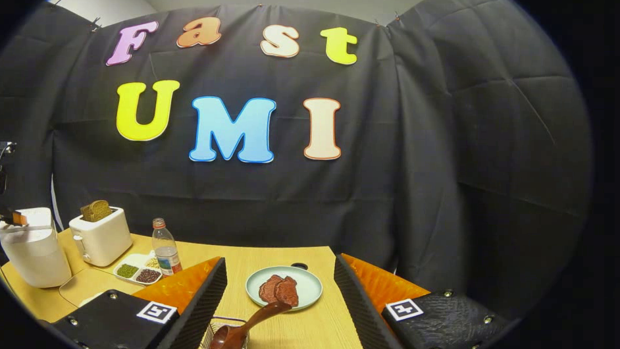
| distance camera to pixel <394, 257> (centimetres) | 77.2 |
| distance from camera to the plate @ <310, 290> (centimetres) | 47.7 |
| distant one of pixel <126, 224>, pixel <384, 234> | pixel <384, 234> |
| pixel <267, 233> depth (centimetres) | 89.2 |
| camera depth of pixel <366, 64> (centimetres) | 92.6 |
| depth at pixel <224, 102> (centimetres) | 80.4 |
